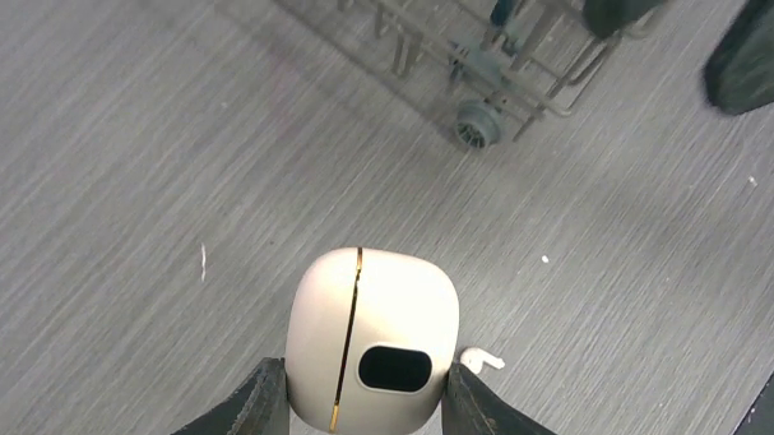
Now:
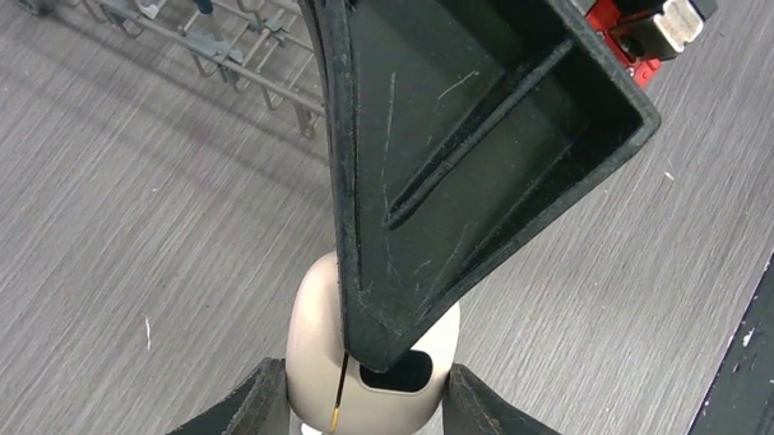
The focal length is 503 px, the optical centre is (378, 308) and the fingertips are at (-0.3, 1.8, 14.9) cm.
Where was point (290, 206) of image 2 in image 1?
[371, 147]
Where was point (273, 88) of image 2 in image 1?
[387, 7]
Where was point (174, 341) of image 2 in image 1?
[231, 275]
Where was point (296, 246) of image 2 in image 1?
[373, 193]
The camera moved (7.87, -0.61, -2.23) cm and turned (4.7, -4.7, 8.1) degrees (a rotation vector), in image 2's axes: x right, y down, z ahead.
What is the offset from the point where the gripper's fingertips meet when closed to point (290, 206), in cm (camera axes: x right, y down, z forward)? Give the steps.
In image 1: (371, 147)
Lens distortion: small
Corrected for the turn = (371, 147) rotated by (-4.7, 4.7, -8.1) degrees = (393, 191)
Disparity in x = 393 - 290 = 103 px
Pixels from centre = 393 - 378 = 15 px
Depth = (focal length * move right - pixels from centre * move ahead) / disparity = (503 * 7.87 - 15 * (-2.23)) / 103 = (3958.61 - (-33.45)) / 103 = 3992.06 / 103 = 38.8 cm
Right of the camera = (x - centre x) * depth / focal length = (290 - 378) * 38.8 / 503 = -6.8 cm
Down from the camera = (y - centre y) * depth / focal length = (206 - 308) * 38.8 / 503 = -7.9 cm
From the fingertips = (right, down, depth) - fingertips = (-6.8, -7.9, 38.8) - (-0.3, 1.8, 14.9) = (-6.5, -9.7, 23.9) cm
Between the fingers? no
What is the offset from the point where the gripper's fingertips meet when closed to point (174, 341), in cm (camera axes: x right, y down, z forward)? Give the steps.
In image 1: (231, 275)
Lens distortion: small
Corrected for the turn = (231, 275) rotated by (-4.7, 4.7, -8.1) degrees = (275, 334)
Disparity in x = 275 - 174 = 101 px
Pixels from centre = 275 - 378 = -103 px
Depth = (focal length * move right - pixels from centre * move ahead) / disparity = (503 * 7.87 - (-103) * (-2.23)) / 101 = (3958.61 - 229.69) / 101 = 3728.92 / 101 = 36.9 cm
Right of the camera = (x - centre x) * depth / focal length = (174 - 378) * 36.9 / 503 = -15.0 cm
Down from the camera = (y - centre y) * depth / focal length = (341 - 308) * 36.9 / 503 = 2.4 cm
From the fingertips = (right, down, depth) - fingertips = (-15.0, 2.4, 36.9) - (-0.3, 1.8, 14.9) = (-14.7, 0.6, 22.0) cm
Between the fingers? no
